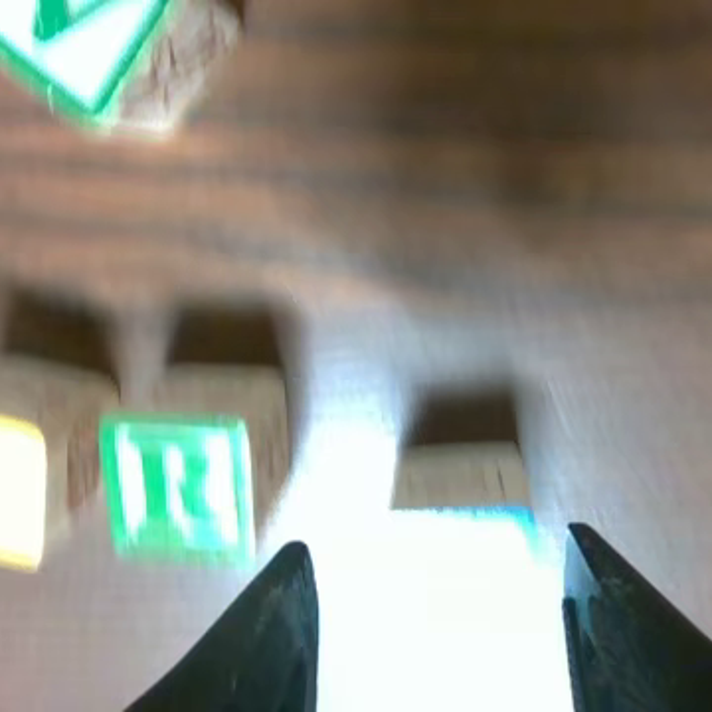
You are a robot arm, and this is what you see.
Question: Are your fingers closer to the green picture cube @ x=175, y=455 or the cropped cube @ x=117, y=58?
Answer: the green picture cube

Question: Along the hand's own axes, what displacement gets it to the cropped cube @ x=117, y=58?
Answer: 5.0 cm to the left, 7.2 cm up, 4.3 cm forward

